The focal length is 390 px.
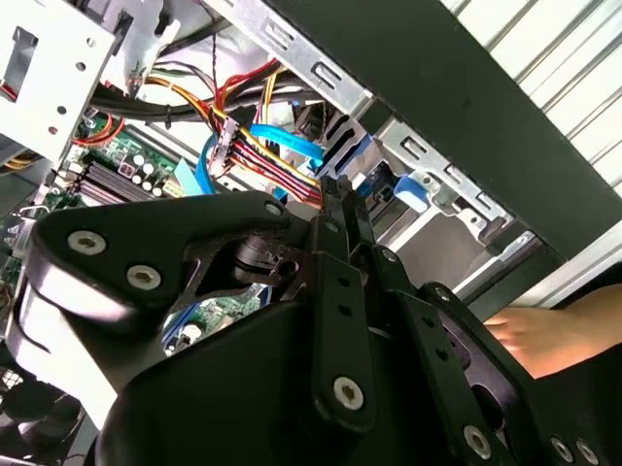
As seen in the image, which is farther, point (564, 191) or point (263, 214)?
point (564, 191)

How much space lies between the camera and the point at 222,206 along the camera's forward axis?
0.103 meters

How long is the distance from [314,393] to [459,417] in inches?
1.15

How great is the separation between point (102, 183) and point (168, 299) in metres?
0.288

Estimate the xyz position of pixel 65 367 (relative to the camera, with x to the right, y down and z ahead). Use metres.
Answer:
(-0.045, 0.025, 0.071)

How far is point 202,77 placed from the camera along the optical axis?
0.880 ft

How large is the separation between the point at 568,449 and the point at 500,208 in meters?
0.116

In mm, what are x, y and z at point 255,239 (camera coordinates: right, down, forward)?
(-15, 2, 109)

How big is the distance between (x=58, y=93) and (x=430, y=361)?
15.7 centimetres

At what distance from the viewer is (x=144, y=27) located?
0.222 m

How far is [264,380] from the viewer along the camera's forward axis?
0.068 m

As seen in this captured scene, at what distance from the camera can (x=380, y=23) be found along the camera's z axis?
128mm

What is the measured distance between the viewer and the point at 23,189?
0.317 metres

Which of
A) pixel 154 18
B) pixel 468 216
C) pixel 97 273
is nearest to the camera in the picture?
pixel 97 273

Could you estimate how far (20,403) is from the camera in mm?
318

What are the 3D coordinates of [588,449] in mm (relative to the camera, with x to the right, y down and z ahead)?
(61, 48, 84)

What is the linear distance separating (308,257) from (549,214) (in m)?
0.131

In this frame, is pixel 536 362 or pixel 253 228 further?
pixel 536 362

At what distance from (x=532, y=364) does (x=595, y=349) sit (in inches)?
3.20

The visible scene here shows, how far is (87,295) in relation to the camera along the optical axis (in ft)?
0.213

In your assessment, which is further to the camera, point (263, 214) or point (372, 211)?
point (372, 211)

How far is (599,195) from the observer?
6.68 inches

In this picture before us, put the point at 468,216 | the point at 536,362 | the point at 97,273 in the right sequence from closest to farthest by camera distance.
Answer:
1. the point at 97,273
2. the point at 468,216
3. the point at 536,362
